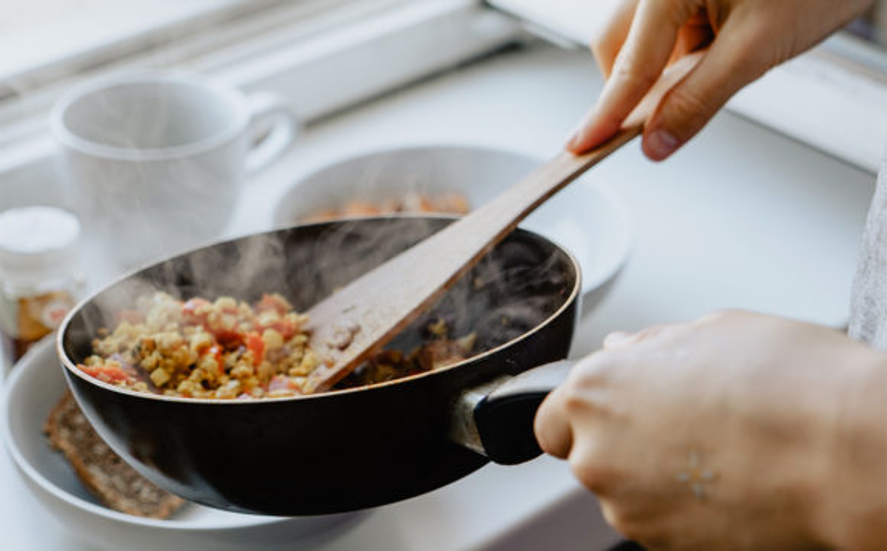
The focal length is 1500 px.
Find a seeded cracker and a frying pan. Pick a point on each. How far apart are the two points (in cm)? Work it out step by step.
Seeded cracker: pixel (104, 466), depth ≈ 66.9 cm
Frying pan: pixel (357, 418), depth ≈ 55.5 cm
Difference across the image ≈ 12.3 cm
Depth difference = 66.9 - 55.5 = 11.4 cm
Total distance = √(difference across the image² + depth difference²) = √(12.3² + 11.4²) = 16.8 cm
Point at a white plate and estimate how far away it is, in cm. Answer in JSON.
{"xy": [479, 182], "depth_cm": 84.5}
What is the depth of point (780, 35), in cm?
67.4
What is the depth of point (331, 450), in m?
0.561
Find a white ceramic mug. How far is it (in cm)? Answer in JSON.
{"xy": [161, 158], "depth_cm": 72.9}
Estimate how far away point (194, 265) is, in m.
0.668
